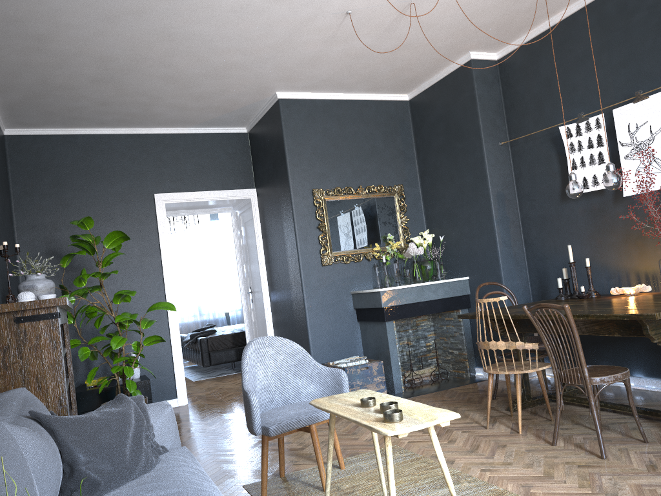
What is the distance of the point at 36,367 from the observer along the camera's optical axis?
9.06 feet

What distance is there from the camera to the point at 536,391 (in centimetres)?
461

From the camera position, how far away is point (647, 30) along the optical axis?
13.1 feet

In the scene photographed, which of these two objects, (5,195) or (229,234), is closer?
(5,195)

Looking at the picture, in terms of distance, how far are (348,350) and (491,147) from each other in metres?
2.36

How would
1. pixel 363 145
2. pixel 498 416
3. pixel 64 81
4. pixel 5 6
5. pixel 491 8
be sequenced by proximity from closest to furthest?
1. pixel 5 6
2. pixel 498 416
3. pixel 491 8
4. pixel 64 81
5. pixel 363 145

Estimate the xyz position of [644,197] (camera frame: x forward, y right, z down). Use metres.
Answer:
(3.66, 2.01, -0.38)

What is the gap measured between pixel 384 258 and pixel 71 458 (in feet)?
13.4

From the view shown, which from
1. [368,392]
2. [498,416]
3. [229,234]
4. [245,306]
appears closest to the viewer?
[368,392]

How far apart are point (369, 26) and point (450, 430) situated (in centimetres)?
304

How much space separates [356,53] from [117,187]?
291 centimetres

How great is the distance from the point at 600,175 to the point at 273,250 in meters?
3.33

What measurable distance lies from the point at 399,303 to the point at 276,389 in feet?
7.21

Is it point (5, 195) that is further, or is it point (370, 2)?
point (5, 195)

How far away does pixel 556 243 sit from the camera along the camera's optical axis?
493 centimetres

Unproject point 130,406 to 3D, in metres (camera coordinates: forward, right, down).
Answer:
(2.33, -0.81, 0.61)

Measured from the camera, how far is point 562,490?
2604 mm

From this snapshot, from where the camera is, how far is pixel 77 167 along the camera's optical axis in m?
5.91

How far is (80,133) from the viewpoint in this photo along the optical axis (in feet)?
19.5

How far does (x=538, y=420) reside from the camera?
378 centimetres

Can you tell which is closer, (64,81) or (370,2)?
(370,2)

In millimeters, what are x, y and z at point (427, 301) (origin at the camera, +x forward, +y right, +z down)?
(5411, 918, 417)

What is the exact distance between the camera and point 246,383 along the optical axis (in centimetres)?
305
